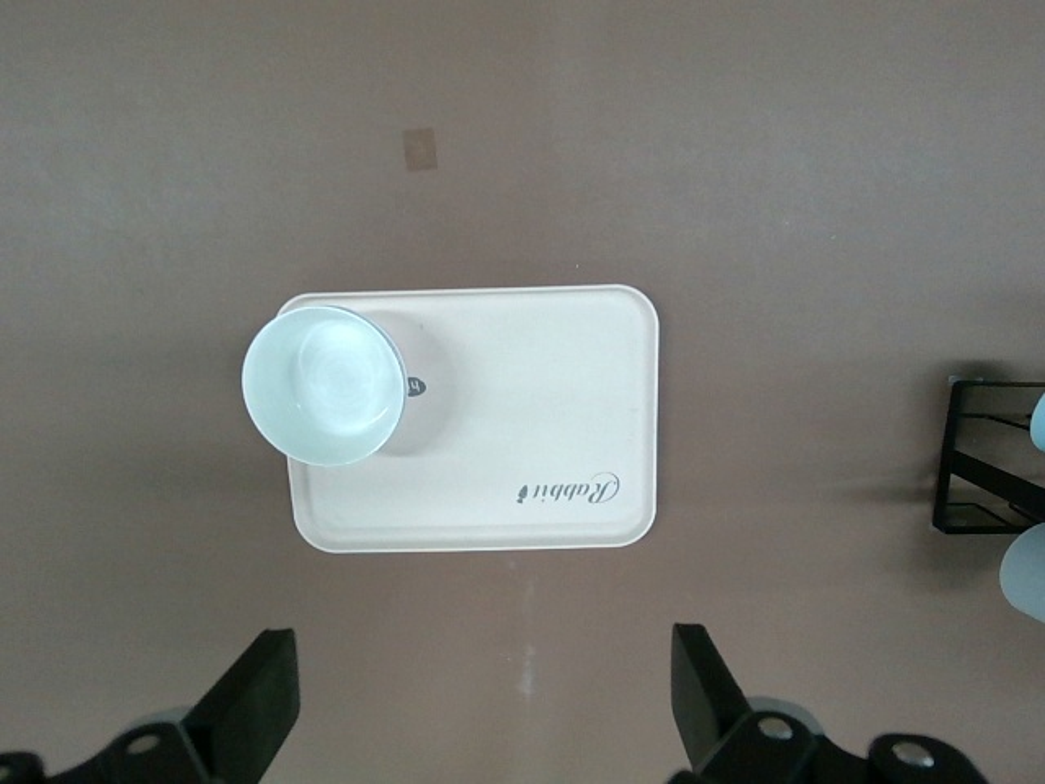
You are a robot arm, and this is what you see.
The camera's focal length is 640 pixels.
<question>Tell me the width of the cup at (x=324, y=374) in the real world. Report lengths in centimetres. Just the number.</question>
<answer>11.9</answer>
